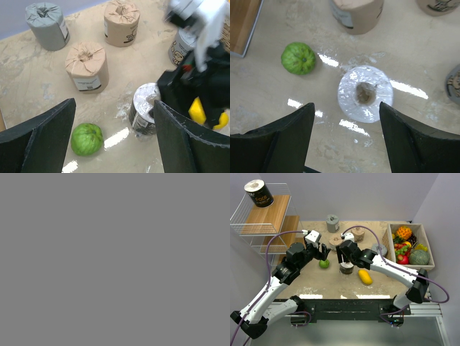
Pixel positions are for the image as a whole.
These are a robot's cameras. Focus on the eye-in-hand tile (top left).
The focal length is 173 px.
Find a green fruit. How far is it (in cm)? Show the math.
Pixel: (86, 138)
Opposite edges: (84, 123), (89, 155)
Size in the image = sqrt((89 - 84)^2 + (155 - 123)^2) = 32 px
Physical size: about 6.9 cm
Distance from the camera = focal length * physical size / size in the image = 173 * 6.9 / 32 = 37.3 cm
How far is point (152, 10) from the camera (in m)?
0.686
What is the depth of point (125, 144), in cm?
43.2
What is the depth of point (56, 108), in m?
0.116
